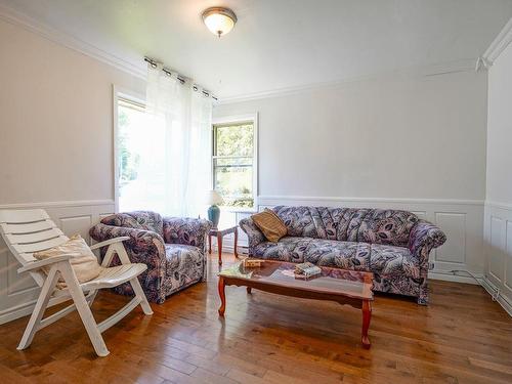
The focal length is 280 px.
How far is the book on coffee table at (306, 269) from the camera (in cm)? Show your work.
Edge pixels: (294, 274), (321, 269)
True size ≈ 23.3 cm
Size in the image = √((321 − 294)² + (274 − 269)²) = 27 px
Depth = focal length × true size / size in the image = 280 × 23.3 / 27 = 241.6 cm
